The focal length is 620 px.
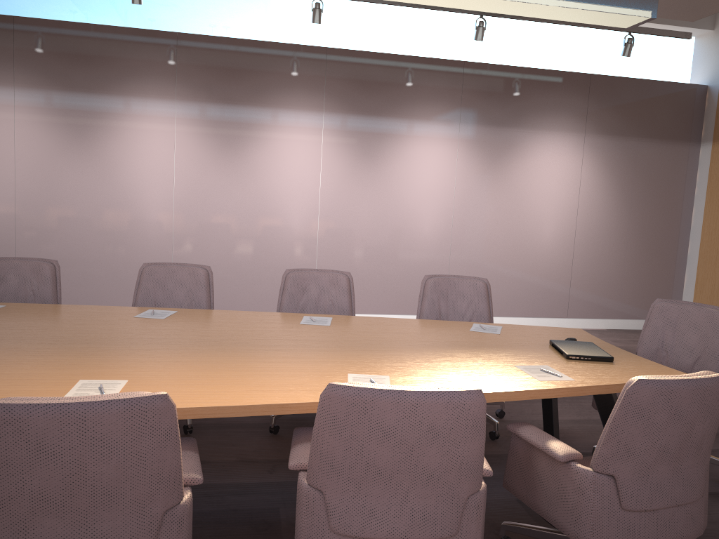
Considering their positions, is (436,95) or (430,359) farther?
(436,95)

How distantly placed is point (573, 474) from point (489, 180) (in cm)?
541

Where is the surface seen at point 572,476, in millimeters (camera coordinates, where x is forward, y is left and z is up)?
(2164, -741, -721)

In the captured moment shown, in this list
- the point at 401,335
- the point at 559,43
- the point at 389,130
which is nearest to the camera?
the point at 401,335

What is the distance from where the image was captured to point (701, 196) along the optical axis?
25.0 ft

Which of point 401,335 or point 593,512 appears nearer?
point 593,512

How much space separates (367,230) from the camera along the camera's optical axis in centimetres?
704

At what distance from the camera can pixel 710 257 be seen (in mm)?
7425

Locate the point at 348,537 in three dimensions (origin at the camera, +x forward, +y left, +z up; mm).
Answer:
(1854, 32, -797)

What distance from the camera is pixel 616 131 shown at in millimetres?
7427

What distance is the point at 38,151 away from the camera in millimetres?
6326

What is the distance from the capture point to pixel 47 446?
150 cm

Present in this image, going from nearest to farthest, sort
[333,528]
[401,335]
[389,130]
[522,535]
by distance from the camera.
[333,528] < [522,535] < [401,335] < [389,130]

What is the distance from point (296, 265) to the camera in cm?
694

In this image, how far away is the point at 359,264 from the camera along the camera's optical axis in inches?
278

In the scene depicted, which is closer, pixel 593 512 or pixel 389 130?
pixel 593 512

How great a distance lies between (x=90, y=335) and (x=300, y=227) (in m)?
4.08

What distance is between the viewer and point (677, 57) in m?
7.80

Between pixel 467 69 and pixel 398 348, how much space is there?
4.88 metres

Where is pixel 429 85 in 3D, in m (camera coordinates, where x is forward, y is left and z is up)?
(6.95, -0.78, 2.06)

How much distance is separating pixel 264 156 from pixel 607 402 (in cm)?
475

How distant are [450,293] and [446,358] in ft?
4.87

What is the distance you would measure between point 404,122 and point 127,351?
16.2 ft
